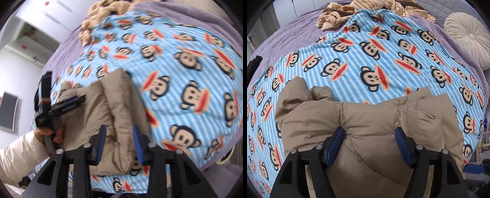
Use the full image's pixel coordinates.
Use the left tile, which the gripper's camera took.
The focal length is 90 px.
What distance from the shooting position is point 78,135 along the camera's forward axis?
0.701 feet

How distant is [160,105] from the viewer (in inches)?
7.86

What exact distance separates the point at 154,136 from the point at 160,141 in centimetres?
2.0

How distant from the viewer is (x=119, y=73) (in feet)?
0.710

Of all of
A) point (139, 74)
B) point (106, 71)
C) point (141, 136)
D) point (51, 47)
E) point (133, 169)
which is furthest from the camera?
point (51, 47)

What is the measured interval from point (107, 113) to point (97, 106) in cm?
3.1

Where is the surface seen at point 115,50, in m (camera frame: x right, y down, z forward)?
(-0.013, -0.211, 0.329)

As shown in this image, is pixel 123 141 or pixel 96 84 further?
pixel 96 84

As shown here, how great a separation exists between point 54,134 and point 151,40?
0.411m

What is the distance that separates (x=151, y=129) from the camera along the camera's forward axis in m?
0.205

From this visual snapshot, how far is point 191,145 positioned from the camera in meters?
0.130

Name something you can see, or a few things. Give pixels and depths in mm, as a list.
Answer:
- jacket (106,106): 205 mm

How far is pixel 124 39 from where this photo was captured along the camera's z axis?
0.322 meters

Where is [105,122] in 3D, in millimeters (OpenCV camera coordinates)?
(-30, 41, 194)

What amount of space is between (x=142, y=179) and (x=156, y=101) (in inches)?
7.95

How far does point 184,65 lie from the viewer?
6.66 inches

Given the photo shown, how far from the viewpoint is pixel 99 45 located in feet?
1.289

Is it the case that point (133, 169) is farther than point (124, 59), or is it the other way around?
point (124, 59)
